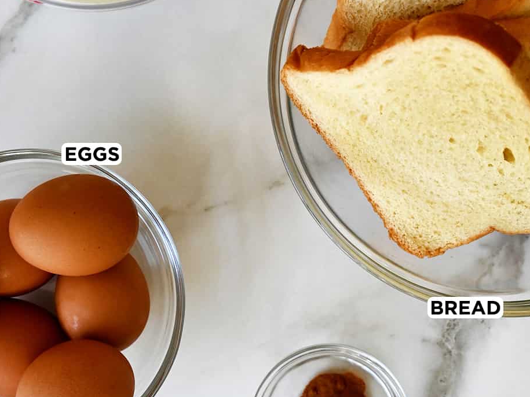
> How far is the brown egg near x=74, y=225 from where the picture was taken?
437 mm
> Camera-to-spot at x=59, y=101 range?
511 mm
> Could you estimate how far the sliced brioche bread near x=443, y=132 is from the camera?
453 mm
> In three-dimensional space, how far apart are the brown egg near x=74, y=225 and the sliced brioche bread near x=443, y=132?
156 mm
> Can you tell how far the spot at x=490, y=216 is from the camera?
478 mm
> What's the distance from my viewpoint to the spot at x=499, y=155?
450 mm
> Tell me how far into the scene the spot at x=259, y=213 sits, measured from the camera.
515 mm
